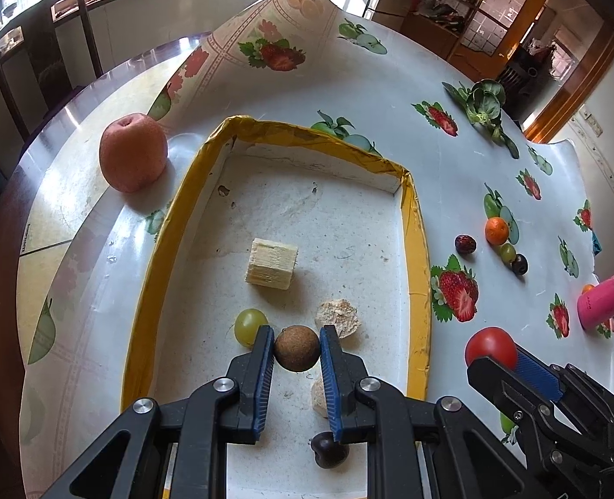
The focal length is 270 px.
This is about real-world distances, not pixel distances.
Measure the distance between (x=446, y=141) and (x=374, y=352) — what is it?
12.08 inches

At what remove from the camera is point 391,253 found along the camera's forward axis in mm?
239

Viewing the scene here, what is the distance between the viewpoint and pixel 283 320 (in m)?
0.191

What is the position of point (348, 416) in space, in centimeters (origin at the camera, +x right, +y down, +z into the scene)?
(1.2, 4.8, 6.6)

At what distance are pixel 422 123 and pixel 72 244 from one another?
1.393 ft

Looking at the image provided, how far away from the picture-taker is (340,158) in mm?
250

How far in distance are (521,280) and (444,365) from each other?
19.8cm

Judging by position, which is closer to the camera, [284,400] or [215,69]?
[284,400]

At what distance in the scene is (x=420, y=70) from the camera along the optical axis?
1.208 ft

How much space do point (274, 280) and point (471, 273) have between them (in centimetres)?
22.4

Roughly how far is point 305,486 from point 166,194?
26.5 centimetres

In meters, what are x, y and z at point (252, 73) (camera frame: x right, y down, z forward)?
(-0.065, -0.224, 0.282)

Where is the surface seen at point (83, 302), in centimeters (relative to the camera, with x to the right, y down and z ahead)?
(-17.8, 4.0, 15.6)

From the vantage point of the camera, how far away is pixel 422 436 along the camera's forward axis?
0.061 meters

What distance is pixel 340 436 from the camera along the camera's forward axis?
6.2 cm

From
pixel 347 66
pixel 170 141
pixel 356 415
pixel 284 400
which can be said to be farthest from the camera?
pixel 347 66

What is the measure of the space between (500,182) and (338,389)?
1.418 feet

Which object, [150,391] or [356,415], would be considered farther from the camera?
[150,391]

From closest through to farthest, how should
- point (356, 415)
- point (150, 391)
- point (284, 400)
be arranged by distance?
point (356, 415), point (150, 391), point (284, 400)

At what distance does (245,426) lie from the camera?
63 millimetres

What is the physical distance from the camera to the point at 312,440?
0.478 ft

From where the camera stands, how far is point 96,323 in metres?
0.156
